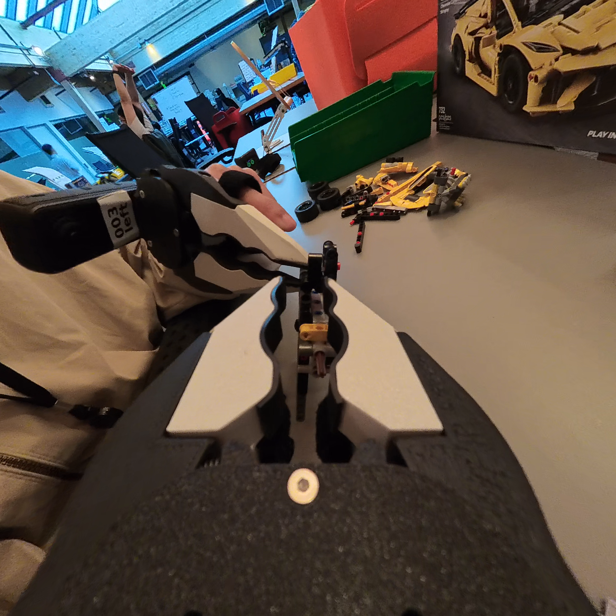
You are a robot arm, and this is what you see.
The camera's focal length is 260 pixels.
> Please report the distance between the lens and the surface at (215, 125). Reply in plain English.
In camera coordinates, the surface at (215, 125) has a depth of 271.7 centimeters.
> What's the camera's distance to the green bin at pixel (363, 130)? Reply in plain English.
The camera depth at the green bin at pixel (363, 130) is 50.7 centimeters.
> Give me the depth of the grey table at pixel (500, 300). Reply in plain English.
From the viewpoint of this photo, the grey table at pixel (500, 300) is 23.3 centimeters away.
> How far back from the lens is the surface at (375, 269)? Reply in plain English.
From the lens, the surface at (375, 269) is about 32.5 centimeters away.
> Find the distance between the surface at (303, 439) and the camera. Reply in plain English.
The camera depth at the surface at (303, 439) is 21.5 centimeters.
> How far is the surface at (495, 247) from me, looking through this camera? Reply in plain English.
The depth of the surface at (495, 247) is 27.5 centimeters.
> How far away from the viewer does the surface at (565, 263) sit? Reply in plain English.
From the viewpoint of this photo, the surface at (565, 263) is 23.3 centimeters away.
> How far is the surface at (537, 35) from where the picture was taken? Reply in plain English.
The estimated depth of the surface at (537, 35) from the camera is 31.0 centimeters.
